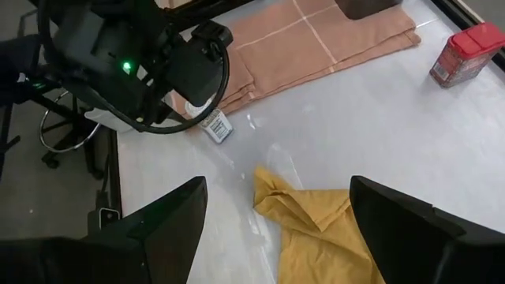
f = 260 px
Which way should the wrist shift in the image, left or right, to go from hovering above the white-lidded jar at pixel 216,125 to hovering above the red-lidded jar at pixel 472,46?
Right

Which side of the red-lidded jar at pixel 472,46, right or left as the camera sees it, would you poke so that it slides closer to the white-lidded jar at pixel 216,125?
Right

